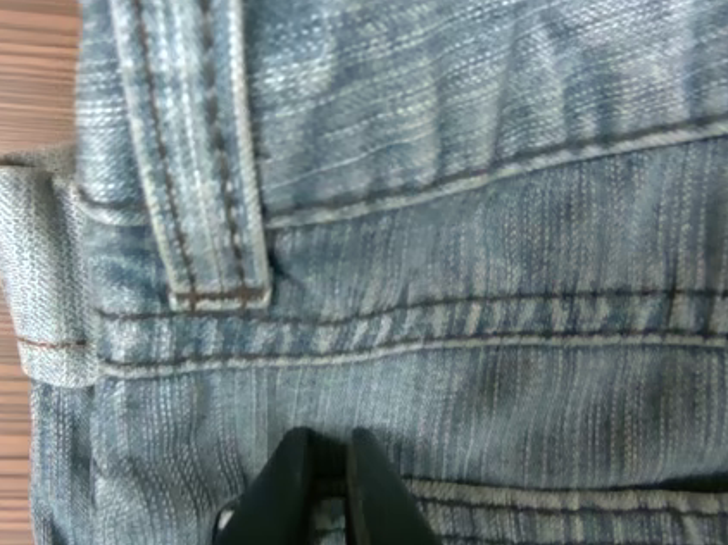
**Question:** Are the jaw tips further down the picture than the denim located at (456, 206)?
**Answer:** yes

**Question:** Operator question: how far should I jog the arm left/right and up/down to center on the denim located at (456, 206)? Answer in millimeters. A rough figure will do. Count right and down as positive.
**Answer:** +23, -37

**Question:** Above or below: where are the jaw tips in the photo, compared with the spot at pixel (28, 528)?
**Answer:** above

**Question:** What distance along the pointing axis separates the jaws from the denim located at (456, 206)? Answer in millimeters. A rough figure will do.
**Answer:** 23

